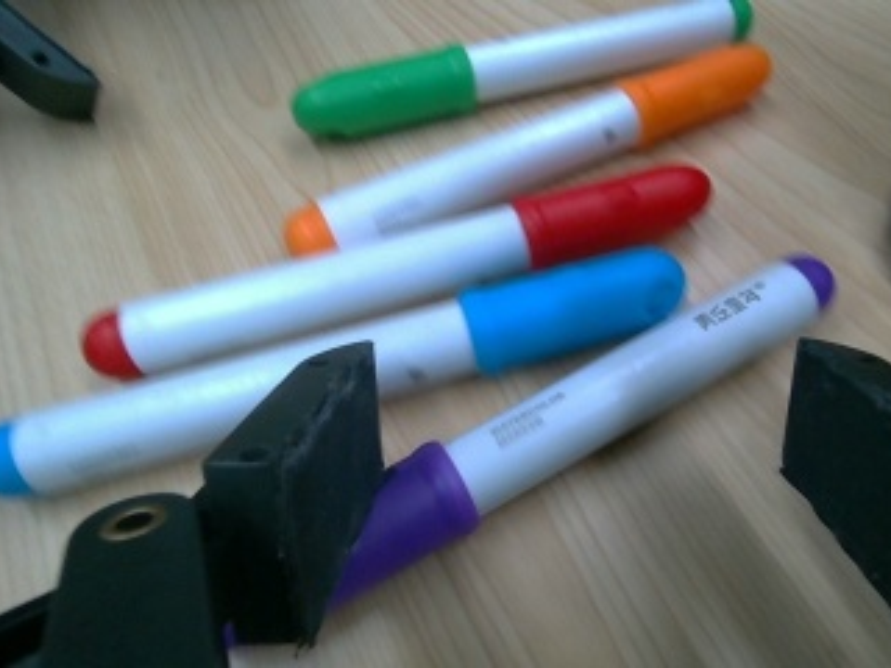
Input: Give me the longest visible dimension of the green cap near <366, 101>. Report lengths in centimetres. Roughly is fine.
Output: About 5cm.
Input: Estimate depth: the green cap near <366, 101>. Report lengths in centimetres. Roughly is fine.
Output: About 15cm.
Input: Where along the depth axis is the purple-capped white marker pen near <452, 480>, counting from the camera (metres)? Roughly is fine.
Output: About 0.10m.
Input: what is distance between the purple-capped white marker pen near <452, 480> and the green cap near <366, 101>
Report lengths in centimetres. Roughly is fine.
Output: About 10cm.
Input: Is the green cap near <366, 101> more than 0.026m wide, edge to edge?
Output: Nope.
